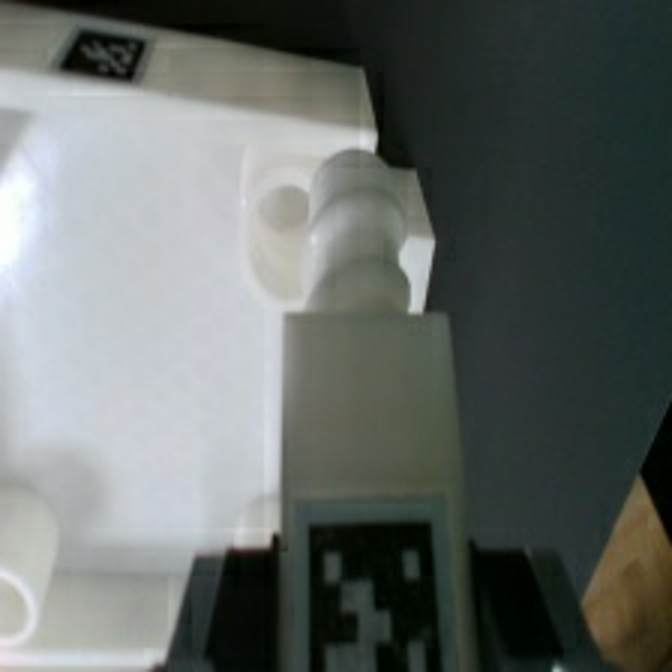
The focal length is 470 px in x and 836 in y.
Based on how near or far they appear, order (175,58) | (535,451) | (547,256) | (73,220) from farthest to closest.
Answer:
(535,451) → (547,256) → (73,220) → (175,58)

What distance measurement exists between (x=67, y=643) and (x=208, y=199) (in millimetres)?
144

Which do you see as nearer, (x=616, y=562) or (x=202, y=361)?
(x=202, y=361)

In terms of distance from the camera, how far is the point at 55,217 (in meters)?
0.174

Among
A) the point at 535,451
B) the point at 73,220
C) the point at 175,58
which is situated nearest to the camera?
the point at 175,58

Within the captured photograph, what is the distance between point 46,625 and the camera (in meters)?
0.227

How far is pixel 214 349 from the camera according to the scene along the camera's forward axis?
201 mm

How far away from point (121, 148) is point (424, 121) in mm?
109

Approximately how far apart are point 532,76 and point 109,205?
0.158 m

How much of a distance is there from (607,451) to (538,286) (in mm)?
83

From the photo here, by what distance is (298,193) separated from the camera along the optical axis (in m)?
0.175

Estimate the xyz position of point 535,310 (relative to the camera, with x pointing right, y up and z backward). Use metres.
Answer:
(0.088, 0.005, -0.215)

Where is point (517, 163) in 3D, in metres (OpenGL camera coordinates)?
(0.070, 0.037, -0.188)

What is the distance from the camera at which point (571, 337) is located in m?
0.223

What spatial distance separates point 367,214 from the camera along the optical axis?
94 millimetres

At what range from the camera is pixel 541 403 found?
0.774 feet

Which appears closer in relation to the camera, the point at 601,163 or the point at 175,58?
the point at 175,58

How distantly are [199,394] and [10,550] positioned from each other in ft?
0.283

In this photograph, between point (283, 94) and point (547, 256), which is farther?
point (547, 256)

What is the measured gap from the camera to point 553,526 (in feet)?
0.887

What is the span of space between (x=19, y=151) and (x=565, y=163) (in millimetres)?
203

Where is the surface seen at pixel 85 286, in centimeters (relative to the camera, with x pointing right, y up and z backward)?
(-9.9, 1.0, -18.5)

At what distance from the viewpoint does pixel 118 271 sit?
0.184m
